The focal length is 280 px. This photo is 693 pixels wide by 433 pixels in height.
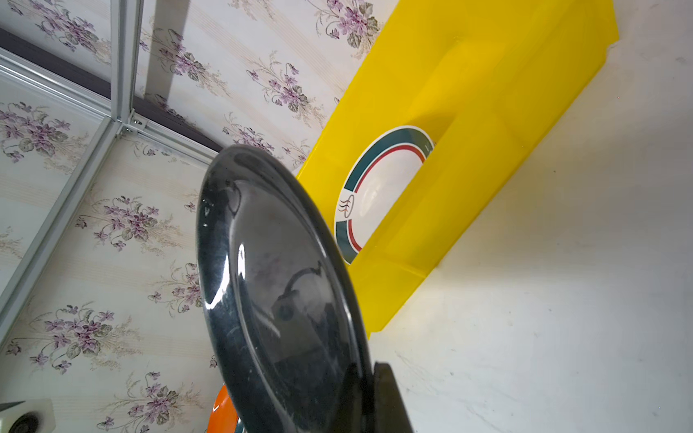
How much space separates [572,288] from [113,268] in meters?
0.812

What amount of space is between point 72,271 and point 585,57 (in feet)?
2.862

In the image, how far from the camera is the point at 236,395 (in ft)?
0.501

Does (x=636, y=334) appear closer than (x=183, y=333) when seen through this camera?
Yes

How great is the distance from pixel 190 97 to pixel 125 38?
21.7 centimetres

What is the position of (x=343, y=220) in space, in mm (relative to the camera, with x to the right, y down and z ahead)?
(-2, 6, 399)

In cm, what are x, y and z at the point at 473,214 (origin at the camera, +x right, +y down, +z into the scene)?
(12.6, -0.2, 26.3)

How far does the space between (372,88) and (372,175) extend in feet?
0.379

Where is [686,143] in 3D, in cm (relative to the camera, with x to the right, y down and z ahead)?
(22.4, -4.5, 16.6)

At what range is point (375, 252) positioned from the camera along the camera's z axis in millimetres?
235

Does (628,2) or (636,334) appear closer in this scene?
(636,334)

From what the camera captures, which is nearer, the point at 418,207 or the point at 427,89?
the point at 418,207

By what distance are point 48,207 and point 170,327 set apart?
33.0cm

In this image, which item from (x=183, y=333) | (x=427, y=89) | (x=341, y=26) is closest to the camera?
(x=427, y=89)

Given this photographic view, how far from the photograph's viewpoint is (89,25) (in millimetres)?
572

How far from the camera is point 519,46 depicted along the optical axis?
0.594ft

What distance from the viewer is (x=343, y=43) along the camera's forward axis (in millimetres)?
469

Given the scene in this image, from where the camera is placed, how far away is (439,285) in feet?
0.917

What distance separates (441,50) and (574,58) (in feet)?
0.723

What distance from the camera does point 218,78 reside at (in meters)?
0.618

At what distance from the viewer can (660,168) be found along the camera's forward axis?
172 millimetres

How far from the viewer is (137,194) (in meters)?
0.693

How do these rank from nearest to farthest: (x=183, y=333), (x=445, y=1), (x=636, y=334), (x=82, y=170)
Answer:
(x=636, y=334)
(x=445, y=1)
(x=82, y=170)
(x=183, y=333)
